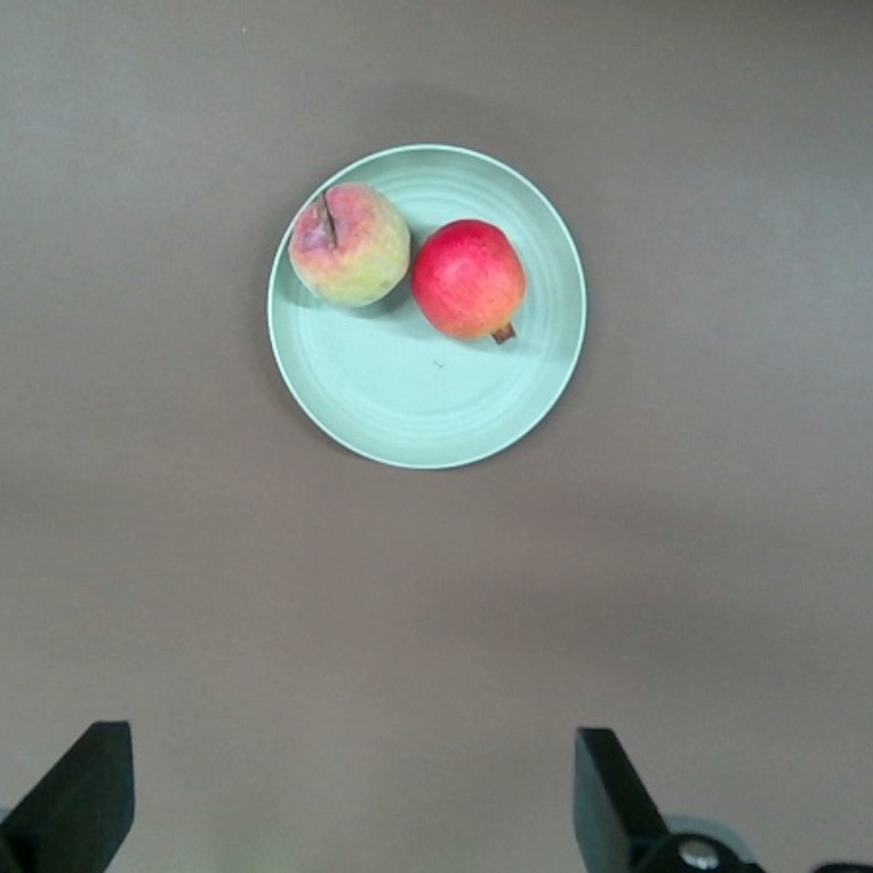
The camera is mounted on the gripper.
Is the mint green plate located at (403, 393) on the gripper's line, within 3 cm?
=> nope
How far to go forward till I'm level with the mint green plate in cm? Answer in a sentence.
=> For the fingertips to be even with the mint green plate, the arm must advance 41.7 cm.
does the gripper need to shift left to line up with the red fruit
=> nope
How far away from the viewer does the red fruit sit in cm? Answer in a sentence.
=> The distance between the lens and the red fruit is 48.4 cm.
